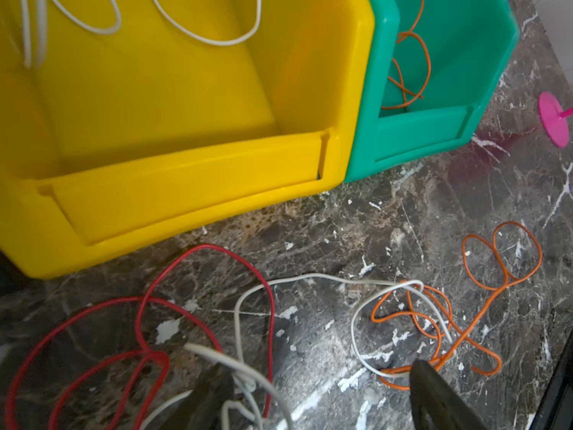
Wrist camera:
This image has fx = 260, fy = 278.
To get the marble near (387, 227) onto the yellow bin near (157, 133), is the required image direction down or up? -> Up
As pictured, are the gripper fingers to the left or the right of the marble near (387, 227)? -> Left
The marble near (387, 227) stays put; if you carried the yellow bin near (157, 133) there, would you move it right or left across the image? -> Right
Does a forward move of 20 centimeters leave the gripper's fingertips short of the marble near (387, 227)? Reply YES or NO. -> NO
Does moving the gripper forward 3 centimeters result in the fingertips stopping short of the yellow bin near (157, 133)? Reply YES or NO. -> YES
